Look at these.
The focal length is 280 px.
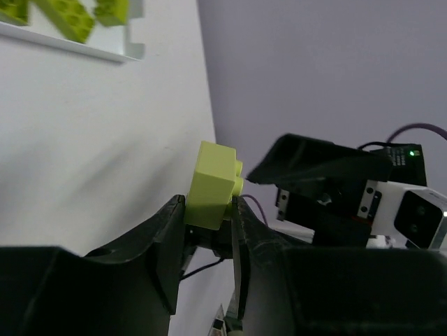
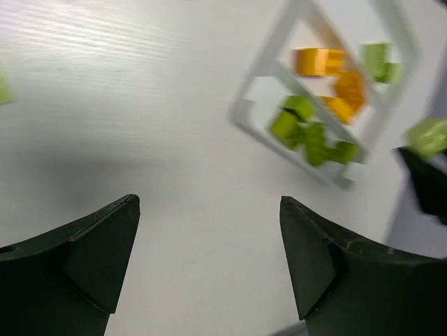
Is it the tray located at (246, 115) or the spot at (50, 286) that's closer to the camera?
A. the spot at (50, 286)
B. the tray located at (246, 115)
A.

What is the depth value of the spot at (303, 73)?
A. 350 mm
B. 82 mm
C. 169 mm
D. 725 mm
A.

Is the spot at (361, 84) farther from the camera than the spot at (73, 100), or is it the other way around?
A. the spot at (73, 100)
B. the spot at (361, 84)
B.

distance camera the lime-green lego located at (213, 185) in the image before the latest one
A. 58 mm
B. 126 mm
B.

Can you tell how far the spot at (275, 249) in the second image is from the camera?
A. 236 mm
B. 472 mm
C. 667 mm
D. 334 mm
B.

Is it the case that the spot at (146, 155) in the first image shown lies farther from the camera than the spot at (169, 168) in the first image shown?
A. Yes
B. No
B.

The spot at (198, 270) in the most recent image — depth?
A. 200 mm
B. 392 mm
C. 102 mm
B.

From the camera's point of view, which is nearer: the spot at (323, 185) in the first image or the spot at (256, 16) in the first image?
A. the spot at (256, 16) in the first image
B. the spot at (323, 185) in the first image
B.

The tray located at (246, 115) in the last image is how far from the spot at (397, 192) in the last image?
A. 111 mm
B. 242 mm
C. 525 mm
C.

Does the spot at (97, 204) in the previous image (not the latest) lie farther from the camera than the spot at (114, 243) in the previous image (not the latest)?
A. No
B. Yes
B.

